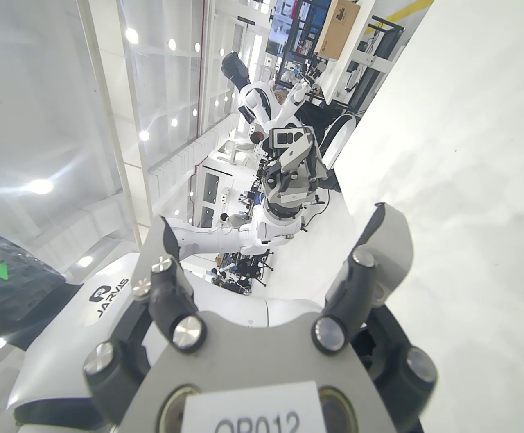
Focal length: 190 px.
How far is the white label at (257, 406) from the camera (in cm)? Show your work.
Physical size ≈ 3.3 cm
Endpoints: (185, 406), (320, 406)
Size in pixels = 320 − 185 = 135 px
Depth = focal length × physical size ÷ size in pixels = 190 × 3.3 ÷ 135 = 4.6 cm
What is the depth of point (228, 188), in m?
5.728
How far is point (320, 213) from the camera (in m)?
2.479
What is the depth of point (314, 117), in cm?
220.4
